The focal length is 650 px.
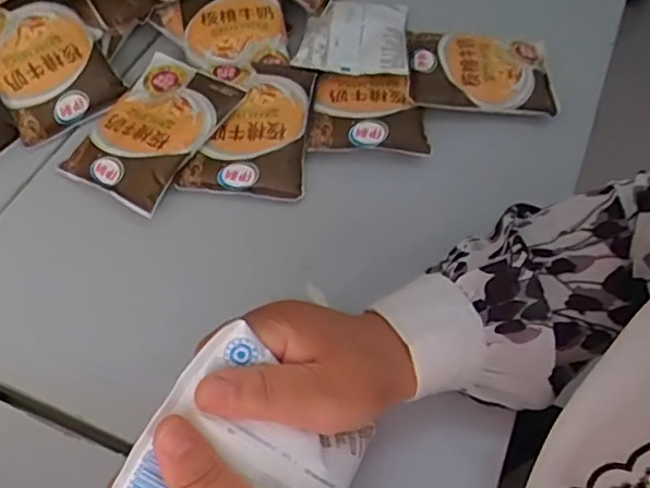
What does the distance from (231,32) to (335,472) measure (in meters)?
0.392

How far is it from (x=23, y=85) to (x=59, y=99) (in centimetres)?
2.9

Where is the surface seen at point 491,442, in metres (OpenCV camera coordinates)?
(0.104, 0.125, 0.410)

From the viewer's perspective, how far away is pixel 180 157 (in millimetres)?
498

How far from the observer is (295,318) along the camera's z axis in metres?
0.330

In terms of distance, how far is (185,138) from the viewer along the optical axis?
1.624 feet

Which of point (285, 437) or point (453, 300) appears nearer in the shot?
point (285, 437)

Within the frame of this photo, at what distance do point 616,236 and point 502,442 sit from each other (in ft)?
0.477

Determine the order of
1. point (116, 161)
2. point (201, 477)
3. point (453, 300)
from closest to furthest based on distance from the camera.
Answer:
1. point (201, 477)
2. point (453, 300)
3. point (116, 161)

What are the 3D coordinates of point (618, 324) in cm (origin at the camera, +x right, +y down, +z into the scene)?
(17.6, 4.8, 39.2)

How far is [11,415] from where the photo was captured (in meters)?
0.406

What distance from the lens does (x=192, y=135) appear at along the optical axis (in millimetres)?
498

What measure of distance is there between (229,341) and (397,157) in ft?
0.879

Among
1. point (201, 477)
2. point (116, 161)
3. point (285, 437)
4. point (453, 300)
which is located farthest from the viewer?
point (116, 161)

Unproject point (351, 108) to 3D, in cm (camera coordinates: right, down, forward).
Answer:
(2.2, -11.1, 53.2)

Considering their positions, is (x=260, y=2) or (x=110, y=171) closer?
(x=110, y=171)

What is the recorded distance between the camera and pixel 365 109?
530 mm

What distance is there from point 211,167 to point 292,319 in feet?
0.722

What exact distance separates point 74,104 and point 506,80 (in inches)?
14.24

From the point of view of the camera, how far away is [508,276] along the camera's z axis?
14.69 inches

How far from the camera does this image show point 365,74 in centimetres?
54.8

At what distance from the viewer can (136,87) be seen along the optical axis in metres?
0.537

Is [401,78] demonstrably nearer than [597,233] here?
No
